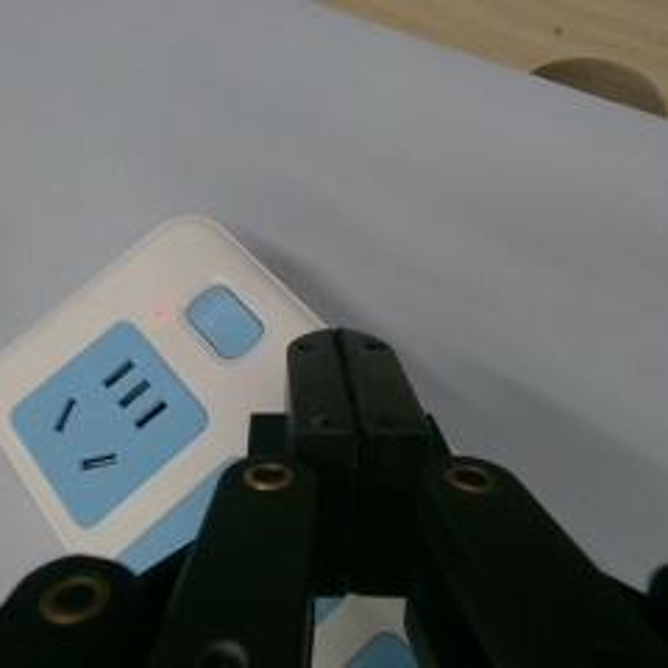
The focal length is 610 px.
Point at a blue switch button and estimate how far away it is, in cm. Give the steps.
Position in the image: (224, 321)
Endpoints: (206, 338), (243, 301)
Span in pixels = √((243 − 206)² + (338 − 301)²) = 52 px
True span ≈ 1.2 cm
Depth = focal length × true span ÷ span in pixels = 610 × 1.2 ÷ 52 = 14.1 cm
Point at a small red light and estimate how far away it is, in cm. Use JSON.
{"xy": [160, 310], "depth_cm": 13.7}
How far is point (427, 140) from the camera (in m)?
0.179
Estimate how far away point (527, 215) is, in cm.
16.4
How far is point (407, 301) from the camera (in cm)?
16.0
